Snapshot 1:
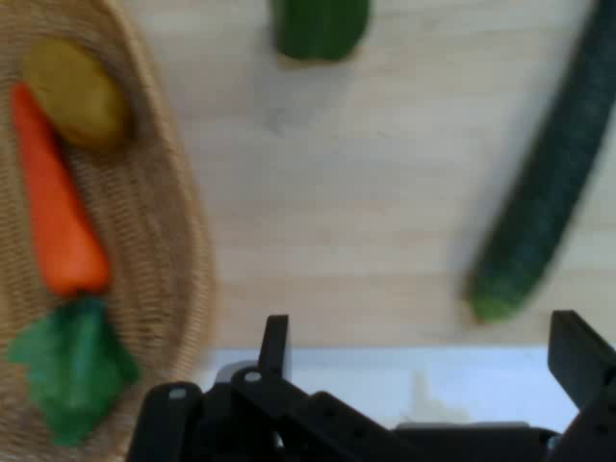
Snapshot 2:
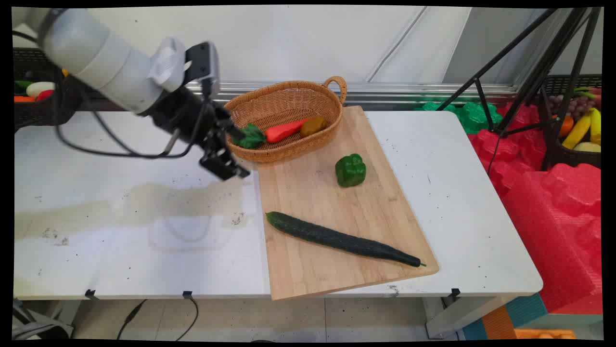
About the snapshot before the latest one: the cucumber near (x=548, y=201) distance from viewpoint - 354 millimetres
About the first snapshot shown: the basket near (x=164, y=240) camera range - 394 millimetres
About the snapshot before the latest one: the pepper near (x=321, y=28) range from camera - 389 millimetres
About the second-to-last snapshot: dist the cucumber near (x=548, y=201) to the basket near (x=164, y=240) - 247 millimetres
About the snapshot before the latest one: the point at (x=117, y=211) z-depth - 408 millimetres
